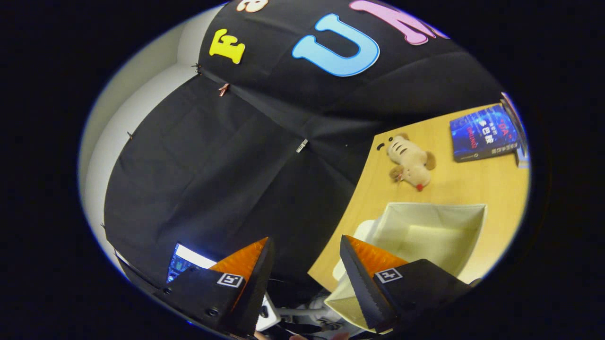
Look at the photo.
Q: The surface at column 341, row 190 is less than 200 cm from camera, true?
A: Yes.
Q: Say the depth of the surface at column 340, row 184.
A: About 98.1 cm.
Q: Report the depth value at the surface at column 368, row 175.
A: About 64.1 cm.
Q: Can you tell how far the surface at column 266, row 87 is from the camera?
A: About 74.6 cm.
